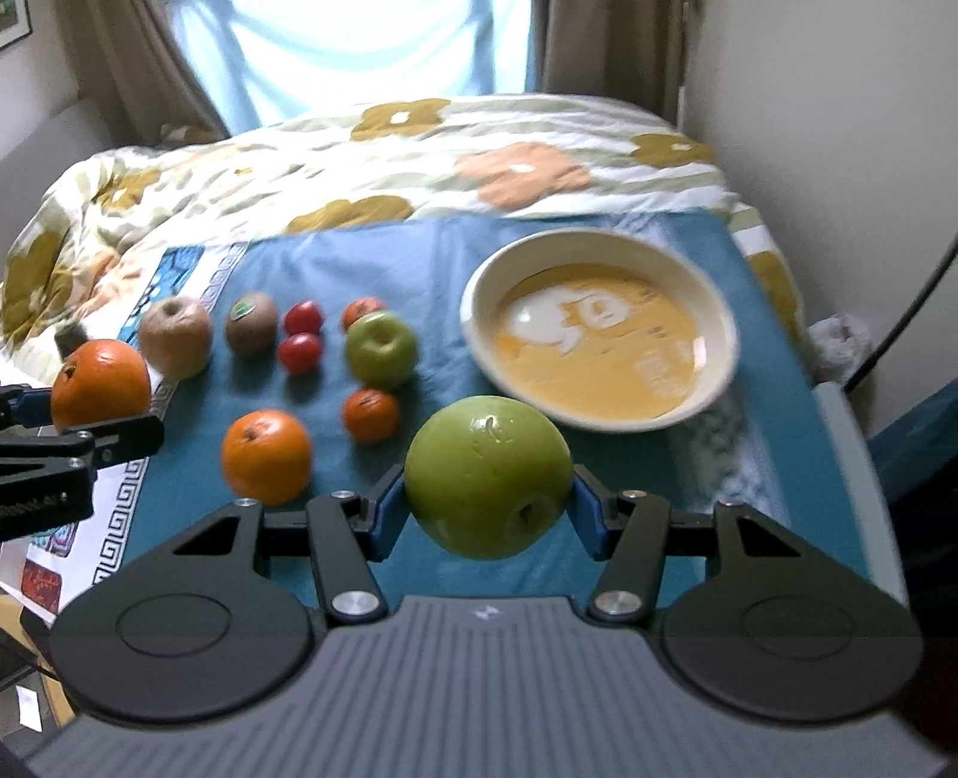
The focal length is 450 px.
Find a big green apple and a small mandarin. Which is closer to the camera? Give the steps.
Big green apple: at (488, 476), depth ≈ 11.0 cm
Small mandarin: at (372, 415), depth ≈ 26.7 cm
Comparison: 11.0 < 26.7
Closer to the camera: big green apple
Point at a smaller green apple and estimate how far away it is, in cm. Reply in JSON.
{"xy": [382, 350], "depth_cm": 28.0}
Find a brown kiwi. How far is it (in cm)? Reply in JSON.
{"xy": [252, 323], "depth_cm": 31.5}
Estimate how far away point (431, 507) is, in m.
0.114
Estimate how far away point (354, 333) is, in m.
0.283
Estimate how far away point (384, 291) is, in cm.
37.8
